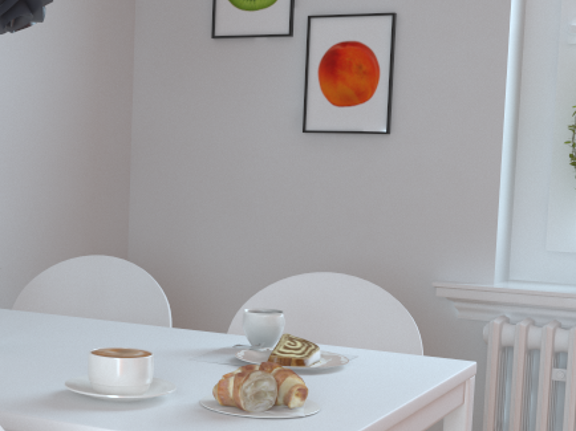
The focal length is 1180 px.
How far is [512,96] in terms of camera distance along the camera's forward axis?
3240mm

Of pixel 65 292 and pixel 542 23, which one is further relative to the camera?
pixel 542 23

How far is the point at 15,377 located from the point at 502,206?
5.80ft

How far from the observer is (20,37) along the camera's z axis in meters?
2.99

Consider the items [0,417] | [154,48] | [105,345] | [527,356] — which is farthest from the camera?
[154,48]

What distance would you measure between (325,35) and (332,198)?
45cm

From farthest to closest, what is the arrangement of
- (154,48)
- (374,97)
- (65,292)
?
(154,48) → (374,97) → (65,292)

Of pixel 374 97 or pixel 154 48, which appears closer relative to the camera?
pixel 374 97

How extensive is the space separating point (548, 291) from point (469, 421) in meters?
1.03

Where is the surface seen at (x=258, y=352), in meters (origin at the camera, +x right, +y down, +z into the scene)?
(-0.05, 0.24, 2.07)

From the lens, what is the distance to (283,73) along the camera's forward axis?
338cm

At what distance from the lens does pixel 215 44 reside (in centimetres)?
345

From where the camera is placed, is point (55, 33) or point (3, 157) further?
point (55, 33)

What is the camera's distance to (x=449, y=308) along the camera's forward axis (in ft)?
10.6

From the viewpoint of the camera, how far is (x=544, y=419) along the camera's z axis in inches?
118

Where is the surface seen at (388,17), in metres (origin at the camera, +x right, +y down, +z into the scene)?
(0.26, -0.53, 3.25)

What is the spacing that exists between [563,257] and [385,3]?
83 centimetres

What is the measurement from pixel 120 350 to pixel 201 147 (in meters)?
1.87

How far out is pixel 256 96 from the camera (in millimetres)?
3410

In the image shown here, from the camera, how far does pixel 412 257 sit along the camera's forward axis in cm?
326

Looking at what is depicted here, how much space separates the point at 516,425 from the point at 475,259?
1.46 ft

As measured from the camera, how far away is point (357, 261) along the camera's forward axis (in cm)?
331

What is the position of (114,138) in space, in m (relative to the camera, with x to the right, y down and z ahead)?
(-0.51, -0.23, 3.47)
